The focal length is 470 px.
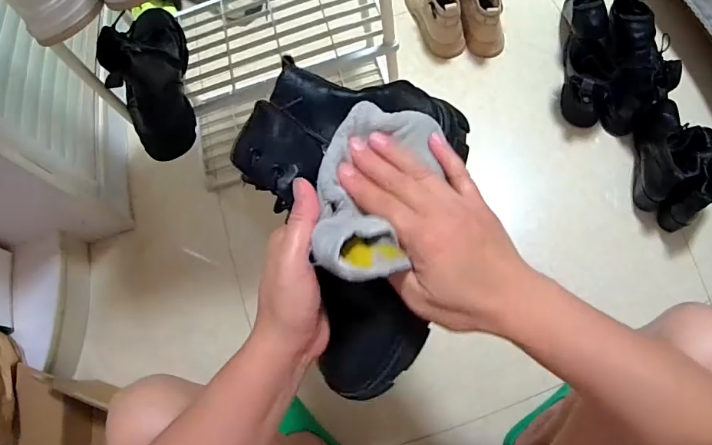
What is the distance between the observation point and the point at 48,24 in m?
0.336

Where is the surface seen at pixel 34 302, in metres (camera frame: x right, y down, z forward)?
(-0.602, 0.181, 0.736)

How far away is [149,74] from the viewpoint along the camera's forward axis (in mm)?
481

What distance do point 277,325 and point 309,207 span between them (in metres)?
0.082

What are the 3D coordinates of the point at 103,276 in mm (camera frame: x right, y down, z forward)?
(-496, 125, 836)

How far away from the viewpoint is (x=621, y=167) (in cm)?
77.9

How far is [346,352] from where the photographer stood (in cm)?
35.5

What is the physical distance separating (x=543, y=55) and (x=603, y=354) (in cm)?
74.1

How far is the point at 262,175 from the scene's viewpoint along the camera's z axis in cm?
31.9

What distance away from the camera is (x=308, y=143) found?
34.2 cm

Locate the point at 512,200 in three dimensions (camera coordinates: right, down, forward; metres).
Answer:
(0.274, -0.034, 0.803)

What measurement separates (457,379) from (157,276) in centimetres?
56.3

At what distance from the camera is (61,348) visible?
0.765 meters

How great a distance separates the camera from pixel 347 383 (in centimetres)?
36.2

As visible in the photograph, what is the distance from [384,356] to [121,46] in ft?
1.382

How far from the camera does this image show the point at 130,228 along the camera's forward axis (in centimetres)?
84.4
